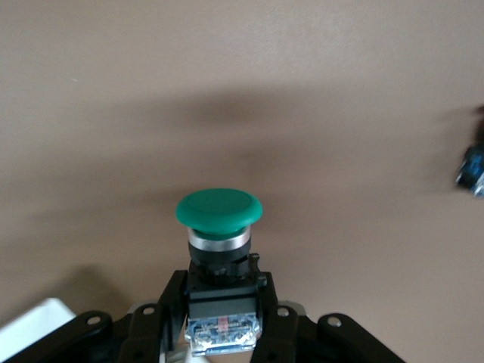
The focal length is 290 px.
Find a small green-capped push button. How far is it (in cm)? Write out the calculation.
Position in the image: (217, 213)
Edge pixels: (175, 213), (261, 213)
Apparent size = 261 − 175 = 86 px
Physical size ≈ 3.8 cm
Distance from the camera = focal length × physical size / apparent size = 290 × 3.8 / 86 = 12.8 cm
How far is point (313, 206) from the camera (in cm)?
30.0
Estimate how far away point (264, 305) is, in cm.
12.4
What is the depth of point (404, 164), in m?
0.278
